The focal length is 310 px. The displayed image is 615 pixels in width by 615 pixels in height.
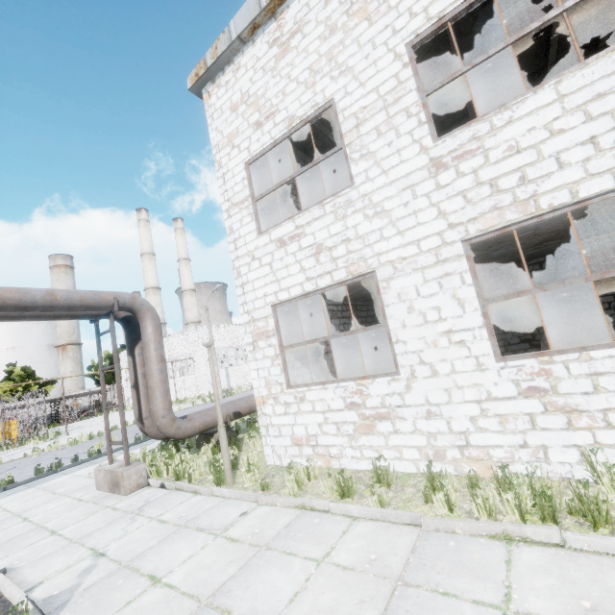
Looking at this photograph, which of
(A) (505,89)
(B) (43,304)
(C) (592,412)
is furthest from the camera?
(A) (505,89)

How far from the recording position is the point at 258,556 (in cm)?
420

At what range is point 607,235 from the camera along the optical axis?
1053 centimetres

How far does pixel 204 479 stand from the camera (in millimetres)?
7672

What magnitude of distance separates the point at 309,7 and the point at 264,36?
141 centimetres

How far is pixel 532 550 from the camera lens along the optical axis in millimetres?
3344

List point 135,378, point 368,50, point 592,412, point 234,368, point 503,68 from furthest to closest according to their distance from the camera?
point 234,368 > point 503,68 > point 135,378 > point 368,50 > point 592,412

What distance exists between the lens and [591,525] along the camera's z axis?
3533 millimetres

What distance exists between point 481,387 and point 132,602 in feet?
18.8

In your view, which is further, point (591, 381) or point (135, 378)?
point (135, 378)

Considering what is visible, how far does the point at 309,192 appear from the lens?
42.1 ft

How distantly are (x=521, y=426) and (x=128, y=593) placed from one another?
19.8 feet

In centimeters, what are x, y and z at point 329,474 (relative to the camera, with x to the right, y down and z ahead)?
(43, 334, 615)

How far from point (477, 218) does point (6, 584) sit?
30.1 feet

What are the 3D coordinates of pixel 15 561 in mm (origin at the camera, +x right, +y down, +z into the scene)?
(-5176, 4511, 5457)

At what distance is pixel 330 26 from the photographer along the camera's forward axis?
6.82m

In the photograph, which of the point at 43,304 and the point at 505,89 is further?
the point at 505,89

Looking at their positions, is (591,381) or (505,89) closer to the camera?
(591,381)

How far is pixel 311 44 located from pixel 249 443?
35.4ft

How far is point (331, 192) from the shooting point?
14.6 meters

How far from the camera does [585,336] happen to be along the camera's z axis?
752 cm

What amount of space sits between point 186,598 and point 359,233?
625cm

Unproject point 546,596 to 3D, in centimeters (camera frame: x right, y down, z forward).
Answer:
(216, 262, 279)
